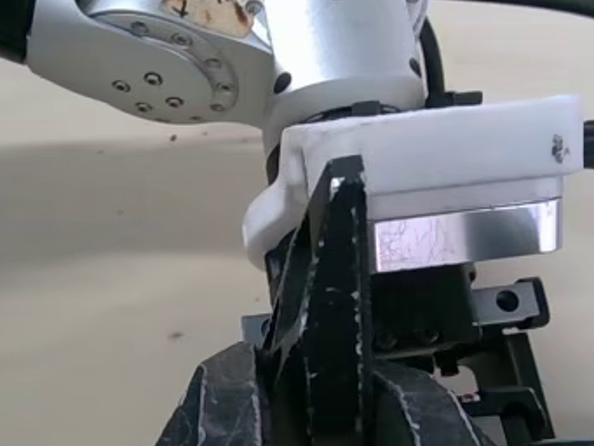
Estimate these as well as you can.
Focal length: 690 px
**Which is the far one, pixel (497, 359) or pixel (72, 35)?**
Pixel (72, 35) is farther.

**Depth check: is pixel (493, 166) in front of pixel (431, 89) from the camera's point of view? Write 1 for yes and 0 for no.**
1

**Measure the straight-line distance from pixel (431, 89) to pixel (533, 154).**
It's about 9.1 centimetres.

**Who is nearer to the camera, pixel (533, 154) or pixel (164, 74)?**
Pixel (533, 154), it seems.

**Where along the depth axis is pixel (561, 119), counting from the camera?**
Depth: 11.0 centimetres.

